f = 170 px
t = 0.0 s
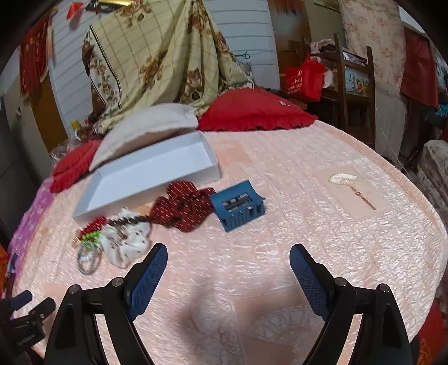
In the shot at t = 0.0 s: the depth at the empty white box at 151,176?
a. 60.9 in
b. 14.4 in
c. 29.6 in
b.
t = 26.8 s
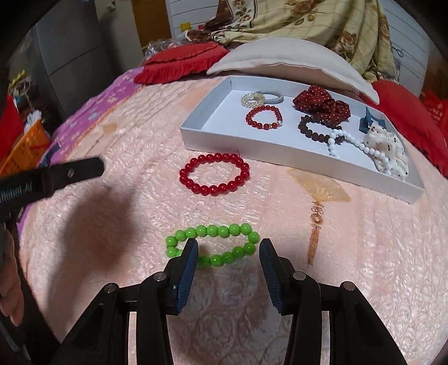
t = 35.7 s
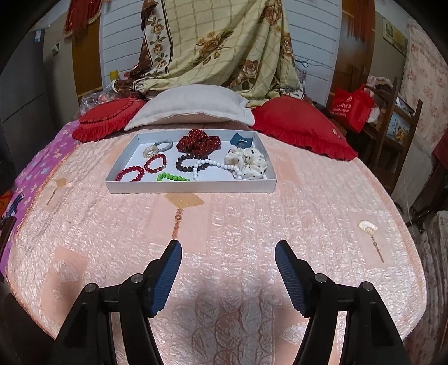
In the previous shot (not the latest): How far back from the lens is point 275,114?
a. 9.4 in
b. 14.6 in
a.
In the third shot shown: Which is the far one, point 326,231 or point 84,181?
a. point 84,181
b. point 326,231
a.
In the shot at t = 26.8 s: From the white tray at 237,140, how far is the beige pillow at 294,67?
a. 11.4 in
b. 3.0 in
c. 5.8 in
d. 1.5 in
a.
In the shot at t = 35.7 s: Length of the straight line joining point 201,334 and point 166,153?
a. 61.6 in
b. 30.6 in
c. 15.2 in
c.
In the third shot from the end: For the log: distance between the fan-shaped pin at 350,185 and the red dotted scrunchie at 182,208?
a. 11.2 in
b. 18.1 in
a.
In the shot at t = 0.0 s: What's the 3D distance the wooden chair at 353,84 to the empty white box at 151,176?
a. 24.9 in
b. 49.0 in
b.
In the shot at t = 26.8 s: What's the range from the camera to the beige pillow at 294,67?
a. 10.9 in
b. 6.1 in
a.
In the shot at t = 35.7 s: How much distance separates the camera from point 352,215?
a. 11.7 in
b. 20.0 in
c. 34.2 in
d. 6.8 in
a.
